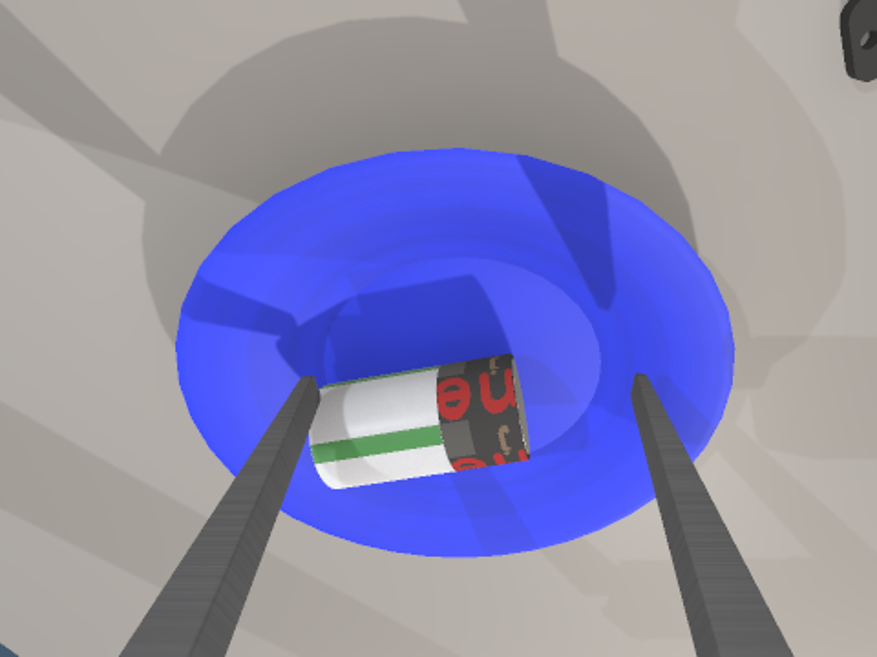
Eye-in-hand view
How far do the arm's fingertips sit from the battery, in cm? -> 1.8 centimetres
Euclidean distance, fingertips → the plate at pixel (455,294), in cm? -> 2.7 centimetres
Distance the end effector must still advance to draw level with the spot at pixel (26,360), in cm? -> 1.7 centimetres
How close are the fingertips to the spot at pixel (536,170), distance-wise, in cm? -> 6.3 centimetres
From the wrist camera view, is the spot at pixel (26,360) on the gripper's left side? Yes or no? -> yes
